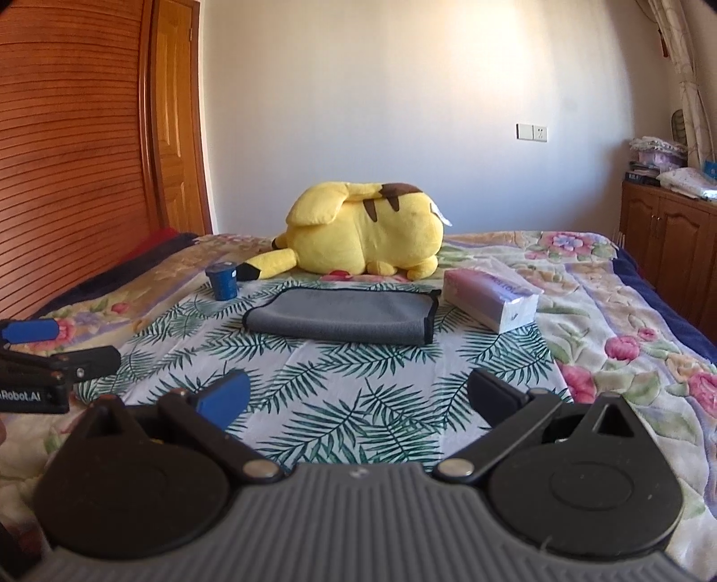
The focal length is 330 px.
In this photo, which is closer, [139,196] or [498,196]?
[139,196]

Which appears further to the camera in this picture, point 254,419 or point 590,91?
point 590,91

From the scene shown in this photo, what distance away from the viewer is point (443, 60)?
1.37 m

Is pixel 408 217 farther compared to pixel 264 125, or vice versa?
pixel 264 125

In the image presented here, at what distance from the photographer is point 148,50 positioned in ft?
2.33

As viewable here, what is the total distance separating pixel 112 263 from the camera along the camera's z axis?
0.79 metres

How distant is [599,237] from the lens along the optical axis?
86.7 cm

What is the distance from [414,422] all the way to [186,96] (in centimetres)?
214.0

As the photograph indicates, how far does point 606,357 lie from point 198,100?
229.6 centimetres

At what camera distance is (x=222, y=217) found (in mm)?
2005

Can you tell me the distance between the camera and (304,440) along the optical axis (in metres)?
0.30

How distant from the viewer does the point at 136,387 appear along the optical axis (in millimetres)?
363

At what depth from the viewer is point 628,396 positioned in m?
0.32

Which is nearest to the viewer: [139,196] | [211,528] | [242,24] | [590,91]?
[211,528]

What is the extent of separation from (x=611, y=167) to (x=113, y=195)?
224.0 centimetres

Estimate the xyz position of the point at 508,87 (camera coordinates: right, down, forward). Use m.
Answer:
(0.766, -1.068, 1.351)

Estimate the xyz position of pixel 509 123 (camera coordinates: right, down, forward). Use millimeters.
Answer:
(769, -883, 1428)

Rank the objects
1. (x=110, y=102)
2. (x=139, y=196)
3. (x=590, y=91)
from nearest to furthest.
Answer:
(x=110, y=102)
(x=139, y=196)
(x=590, y=91)

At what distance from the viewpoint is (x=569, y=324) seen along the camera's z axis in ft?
1.68

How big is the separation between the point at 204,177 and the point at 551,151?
2044mm

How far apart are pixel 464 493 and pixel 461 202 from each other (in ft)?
5.81

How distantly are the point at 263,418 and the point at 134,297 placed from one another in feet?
1.81

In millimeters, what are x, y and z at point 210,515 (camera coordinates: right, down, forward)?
(-24, 36, 41)
